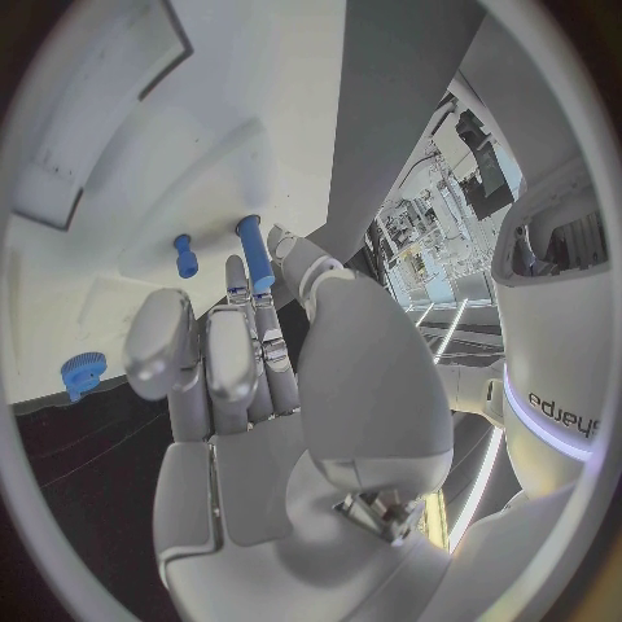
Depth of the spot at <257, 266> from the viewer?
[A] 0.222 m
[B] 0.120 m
B

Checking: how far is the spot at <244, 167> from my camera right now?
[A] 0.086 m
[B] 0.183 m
A

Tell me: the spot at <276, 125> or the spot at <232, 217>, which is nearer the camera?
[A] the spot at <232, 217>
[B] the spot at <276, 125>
B

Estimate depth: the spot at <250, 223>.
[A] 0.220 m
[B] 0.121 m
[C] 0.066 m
B

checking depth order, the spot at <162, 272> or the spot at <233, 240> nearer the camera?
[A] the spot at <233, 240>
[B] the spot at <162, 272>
B

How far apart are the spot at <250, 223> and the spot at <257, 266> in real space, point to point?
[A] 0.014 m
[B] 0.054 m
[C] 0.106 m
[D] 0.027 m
D

